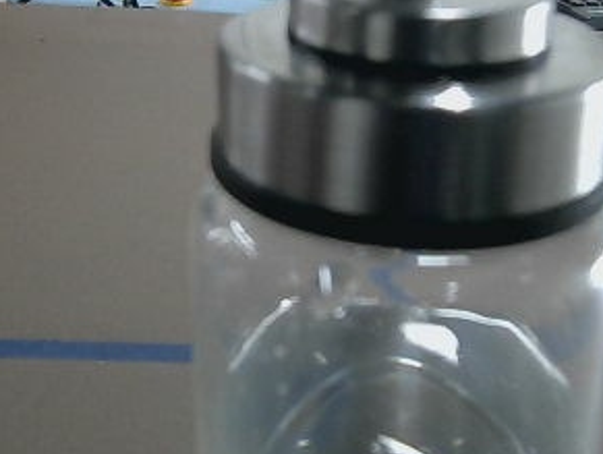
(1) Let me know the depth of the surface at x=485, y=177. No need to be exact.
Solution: 10 cm
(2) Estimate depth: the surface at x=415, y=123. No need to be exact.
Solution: 10 cm
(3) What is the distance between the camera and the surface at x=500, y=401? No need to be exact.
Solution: 12 cm
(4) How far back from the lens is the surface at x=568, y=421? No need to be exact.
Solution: 13 cm
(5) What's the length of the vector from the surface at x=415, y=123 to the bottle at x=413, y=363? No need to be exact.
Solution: 3 cm
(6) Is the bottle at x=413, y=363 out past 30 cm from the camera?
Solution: no
